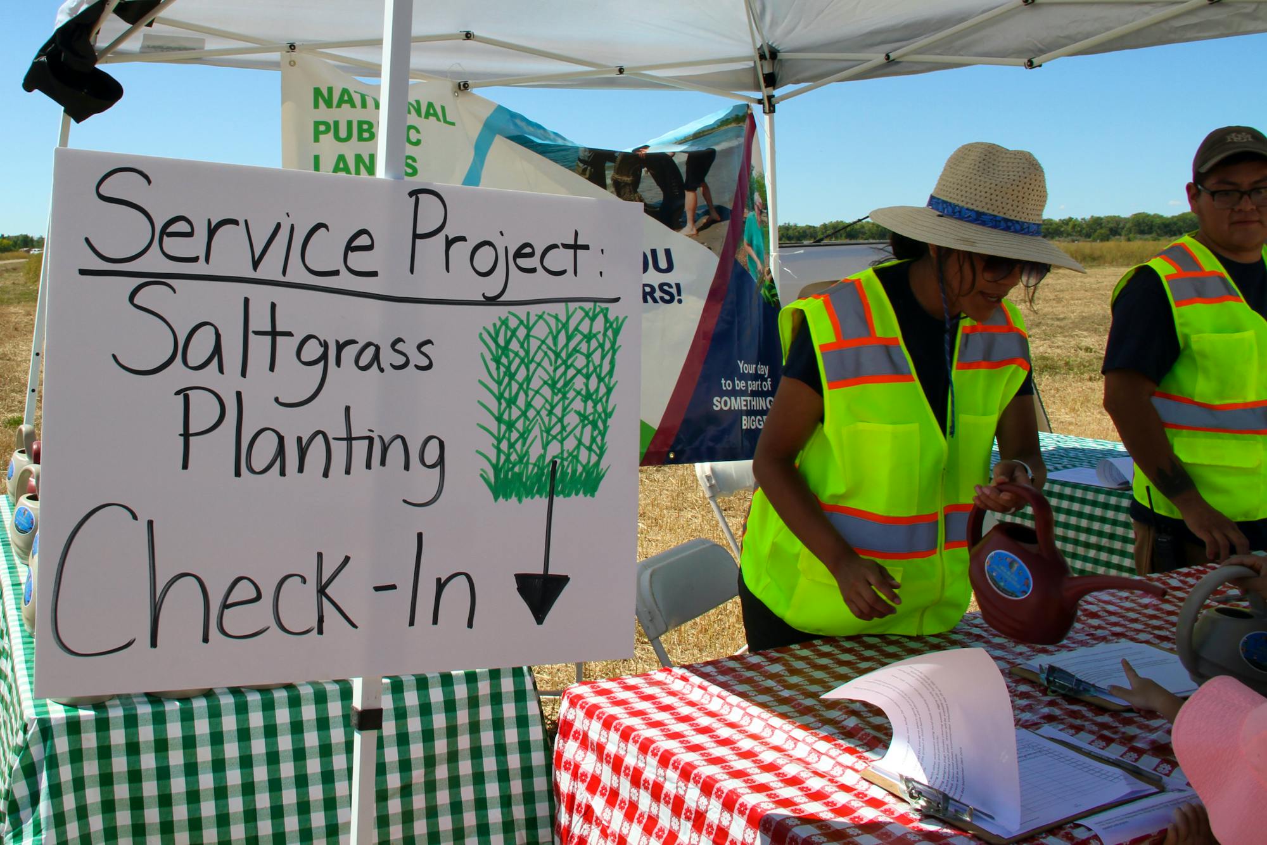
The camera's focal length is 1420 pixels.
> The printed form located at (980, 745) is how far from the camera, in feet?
4.6
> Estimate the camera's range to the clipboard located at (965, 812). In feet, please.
4.6
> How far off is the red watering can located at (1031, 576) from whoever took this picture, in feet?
5.8
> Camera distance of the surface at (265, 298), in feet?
4.6
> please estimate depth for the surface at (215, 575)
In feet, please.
4.6
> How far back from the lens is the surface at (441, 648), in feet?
4.9
